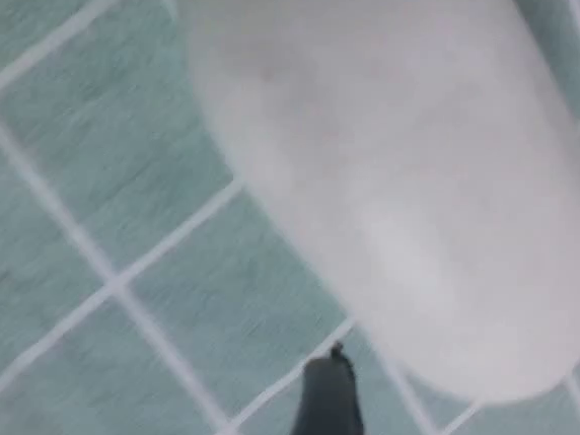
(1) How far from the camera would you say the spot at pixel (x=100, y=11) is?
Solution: 6.8 in
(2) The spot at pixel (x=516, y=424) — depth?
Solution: 10.3 in
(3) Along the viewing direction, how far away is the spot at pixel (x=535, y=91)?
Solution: 7.0 in
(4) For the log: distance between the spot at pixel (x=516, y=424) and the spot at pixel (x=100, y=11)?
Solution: 6.4 in
